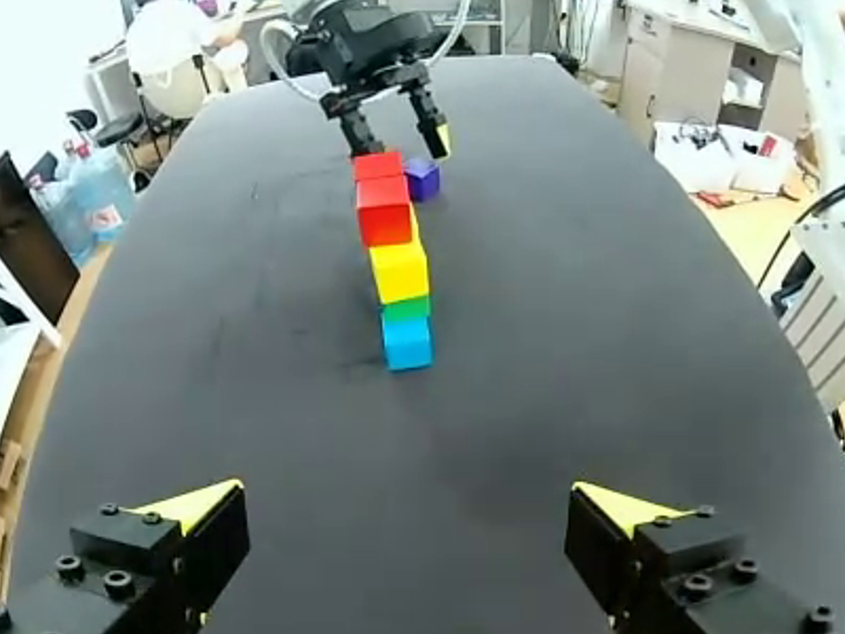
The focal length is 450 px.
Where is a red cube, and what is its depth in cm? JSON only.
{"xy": [381, 199], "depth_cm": 24.5}
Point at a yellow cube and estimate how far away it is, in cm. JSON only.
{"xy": [400, 265], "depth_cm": 25.4}
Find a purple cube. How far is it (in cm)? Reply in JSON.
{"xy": [423, 174], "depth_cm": 42.0}
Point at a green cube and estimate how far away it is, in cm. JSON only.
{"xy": [415, 307], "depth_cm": 28.5}
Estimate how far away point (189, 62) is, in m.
1.55
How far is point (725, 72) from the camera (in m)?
1.45
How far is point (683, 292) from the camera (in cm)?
33.8
